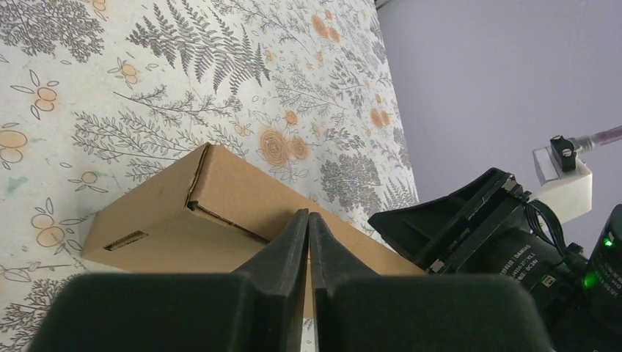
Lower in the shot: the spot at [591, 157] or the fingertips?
the fingertips

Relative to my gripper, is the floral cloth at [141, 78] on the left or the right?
left

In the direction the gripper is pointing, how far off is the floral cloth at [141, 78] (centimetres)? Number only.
14

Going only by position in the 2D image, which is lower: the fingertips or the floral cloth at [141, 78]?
the fingertips

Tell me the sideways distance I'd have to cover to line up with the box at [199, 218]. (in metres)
left 0.04

